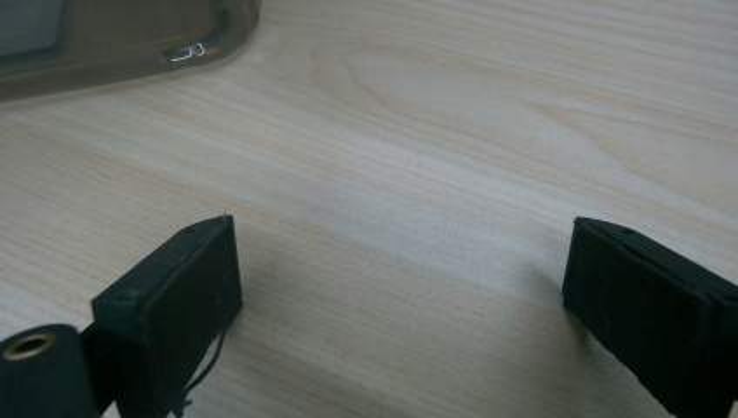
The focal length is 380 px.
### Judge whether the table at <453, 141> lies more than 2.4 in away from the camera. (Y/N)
Y

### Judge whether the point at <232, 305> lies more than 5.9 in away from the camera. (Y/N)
N

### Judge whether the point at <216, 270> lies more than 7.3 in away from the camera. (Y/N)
N

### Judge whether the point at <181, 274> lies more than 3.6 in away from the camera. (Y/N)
N

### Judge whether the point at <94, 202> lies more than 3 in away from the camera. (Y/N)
Y

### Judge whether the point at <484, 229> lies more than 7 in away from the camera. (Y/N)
N

